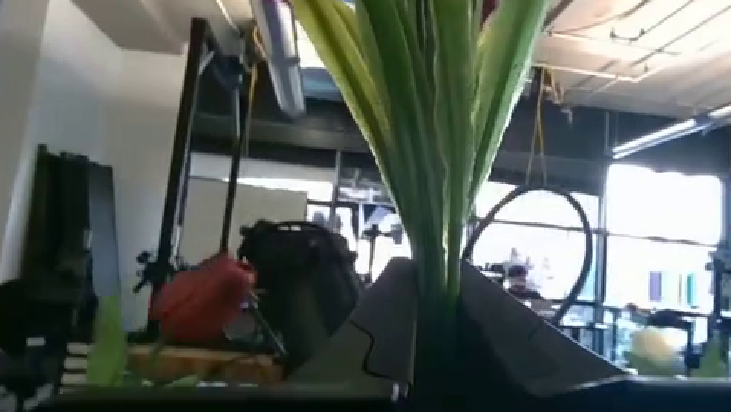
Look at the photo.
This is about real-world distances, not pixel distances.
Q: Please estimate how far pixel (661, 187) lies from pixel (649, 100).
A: 88.4 cm
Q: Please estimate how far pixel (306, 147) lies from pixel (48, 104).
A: 199.7 cm
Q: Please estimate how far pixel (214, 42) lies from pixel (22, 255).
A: 274.4 cm
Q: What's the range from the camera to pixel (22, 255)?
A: 359.4 cm
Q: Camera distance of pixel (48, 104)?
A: 363.6 cm
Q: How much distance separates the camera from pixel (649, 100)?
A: 436.8 cm
